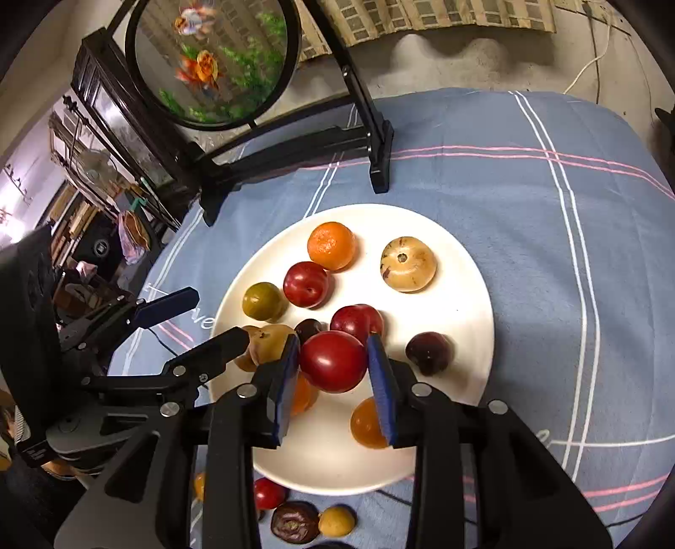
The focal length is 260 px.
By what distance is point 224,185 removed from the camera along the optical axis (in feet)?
1.532

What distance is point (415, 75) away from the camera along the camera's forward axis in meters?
0.683

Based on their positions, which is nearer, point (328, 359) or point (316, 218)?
point (328, 359)

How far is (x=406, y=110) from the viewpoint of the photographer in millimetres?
365

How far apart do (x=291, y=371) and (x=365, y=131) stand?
314 mm

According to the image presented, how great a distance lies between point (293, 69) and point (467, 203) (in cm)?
25.7

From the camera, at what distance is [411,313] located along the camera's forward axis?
20.1cm

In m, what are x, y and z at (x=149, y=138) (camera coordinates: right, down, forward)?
(-1.039, -0.770, 1.031)

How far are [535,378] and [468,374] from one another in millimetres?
56

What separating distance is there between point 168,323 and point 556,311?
479 millimetres

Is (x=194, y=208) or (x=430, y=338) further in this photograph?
(x=194, y=208)

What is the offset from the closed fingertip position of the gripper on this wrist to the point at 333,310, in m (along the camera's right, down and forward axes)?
(-0.002, -0.005, 0.106)

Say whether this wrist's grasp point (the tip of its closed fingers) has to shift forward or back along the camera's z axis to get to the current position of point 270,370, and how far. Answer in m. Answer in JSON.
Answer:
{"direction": "back", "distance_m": 0.036}

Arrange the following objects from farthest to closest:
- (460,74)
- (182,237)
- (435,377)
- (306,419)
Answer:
(460,74) → (182,237) → (306,419) → (435,377)

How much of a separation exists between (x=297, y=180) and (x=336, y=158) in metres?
0.071

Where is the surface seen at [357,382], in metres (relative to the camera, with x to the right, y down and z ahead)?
(0.011, 0.049, 0.112)

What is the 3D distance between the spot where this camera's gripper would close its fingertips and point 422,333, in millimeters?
74

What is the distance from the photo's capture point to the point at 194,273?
0.383 metres

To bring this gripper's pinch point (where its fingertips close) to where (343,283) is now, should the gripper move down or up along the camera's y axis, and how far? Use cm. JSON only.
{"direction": "up", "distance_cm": 2.9}

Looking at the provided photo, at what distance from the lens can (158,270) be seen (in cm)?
44.1

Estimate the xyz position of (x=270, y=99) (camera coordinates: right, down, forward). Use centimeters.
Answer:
(-8.7, -23.7, 28.4)

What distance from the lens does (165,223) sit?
1.751m

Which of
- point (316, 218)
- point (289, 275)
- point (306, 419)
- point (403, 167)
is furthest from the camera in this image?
point (403, 167)

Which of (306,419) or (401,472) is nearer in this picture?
(401,472)

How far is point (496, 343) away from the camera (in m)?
0.160

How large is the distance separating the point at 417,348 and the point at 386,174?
0.716 feet

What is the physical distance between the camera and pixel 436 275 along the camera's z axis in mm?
199
